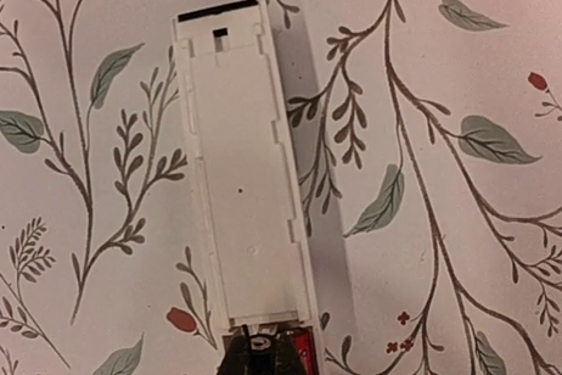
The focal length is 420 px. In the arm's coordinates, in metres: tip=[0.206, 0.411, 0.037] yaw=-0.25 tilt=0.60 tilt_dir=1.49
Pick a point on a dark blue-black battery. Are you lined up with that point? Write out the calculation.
Dark blue-black battery: at (262, 347)
Where the gripper would land, going straight down: (271, 316)
Gap right in the picture ≈ 0.000 m
Gap up in the picture ≈ 0.002 m
Picture right, in the arm's axes = (cos(yaw), sin(yaw)) = (cos(-0.25), sin(-0.25)) = (0.969, -0.247)
Picture up, in the arm's axes = (-sin(yaw), cos(yaw)) = (0.247, 0.969)
Move = gap right × picture right + gap up × picture up = 0.000 × (0.969, -0.247) + 0.002 × (0.247, 0.969) = (0.000, 0.002) m
Goal = tip + move = (0.206, 0.411) + (0.000, 0.002) = (0.206, 0.413) m
Distance to move = √(0.000² + 0.002²) = 0.002 m
Lined up (within 0.02 m)? 0.002 < 0.02, so yes
